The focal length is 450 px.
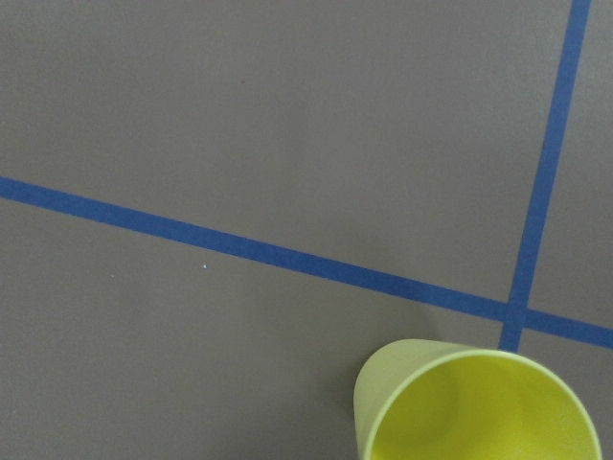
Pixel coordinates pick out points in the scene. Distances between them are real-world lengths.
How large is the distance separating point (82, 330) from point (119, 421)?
0.150 feet

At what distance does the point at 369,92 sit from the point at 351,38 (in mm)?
29

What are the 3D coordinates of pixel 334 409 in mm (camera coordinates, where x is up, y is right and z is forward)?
(-84, 13, 212)

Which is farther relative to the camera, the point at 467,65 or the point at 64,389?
the point at 467,65

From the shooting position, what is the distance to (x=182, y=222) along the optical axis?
21.4 centimetres

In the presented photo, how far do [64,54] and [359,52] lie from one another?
14.5 centimetres

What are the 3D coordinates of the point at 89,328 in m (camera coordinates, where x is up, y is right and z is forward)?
(-0.045, -0.102, 0.209)

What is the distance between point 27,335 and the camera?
0.21m

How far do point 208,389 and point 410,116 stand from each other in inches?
6.50

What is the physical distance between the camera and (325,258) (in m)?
0.22

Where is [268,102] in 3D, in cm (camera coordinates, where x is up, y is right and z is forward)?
(6.4, -1.9, 22.0)

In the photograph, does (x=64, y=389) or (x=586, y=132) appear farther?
(x=586, y=132)

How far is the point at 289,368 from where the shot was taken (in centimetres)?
21.2

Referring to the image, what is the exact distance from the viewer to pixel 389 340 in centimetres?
21.5

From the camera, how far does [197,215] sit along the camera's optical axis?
21.5 cm

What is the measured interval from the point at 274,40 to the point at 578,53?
0.16 metres

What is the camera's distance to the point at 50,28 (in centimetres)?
21.7

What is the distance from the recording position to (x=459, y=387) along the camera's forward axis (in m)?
0.20

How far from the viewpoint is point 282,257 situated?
0.21 meters

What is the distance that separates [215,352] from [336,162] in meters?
0.11
